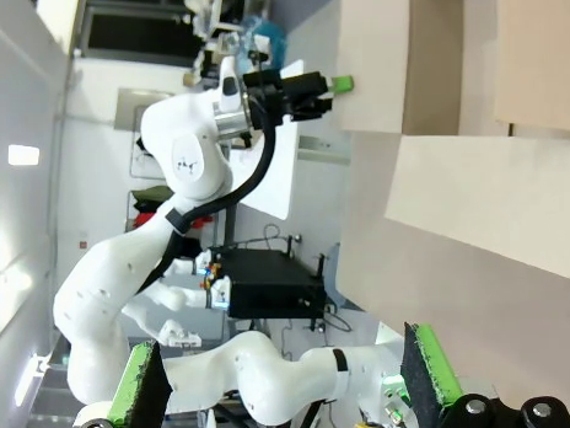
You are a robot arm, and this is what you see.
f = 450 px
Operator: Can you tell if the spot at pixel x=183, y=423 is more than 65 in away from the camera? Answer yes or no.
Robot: yes
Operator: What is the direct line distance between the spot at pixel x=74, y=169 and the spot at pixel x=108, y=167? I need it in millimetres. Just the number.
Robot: 446
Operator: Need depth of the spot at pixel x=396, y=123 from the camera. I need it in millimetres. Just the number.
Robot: 629
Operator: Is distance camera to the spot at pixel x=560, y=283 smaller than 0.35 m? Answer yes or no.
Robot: no
